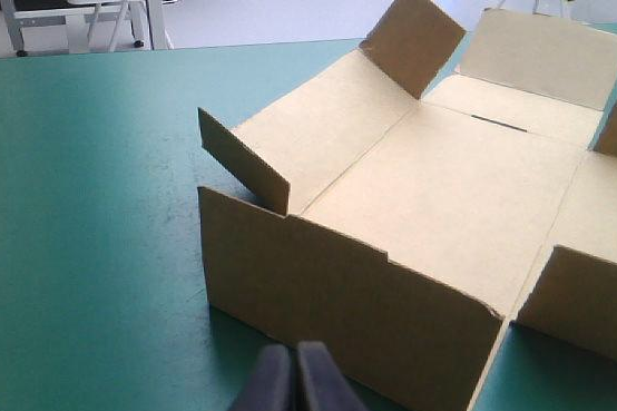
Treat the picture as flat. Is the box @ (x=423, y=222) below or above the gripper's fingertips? above
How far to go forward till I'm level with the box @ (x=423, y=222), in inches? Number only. 12
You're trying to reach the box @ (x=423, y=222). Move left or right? right
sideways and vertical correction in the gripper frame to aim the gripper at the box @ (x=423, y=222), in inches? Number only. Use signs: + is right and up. (4, -3)
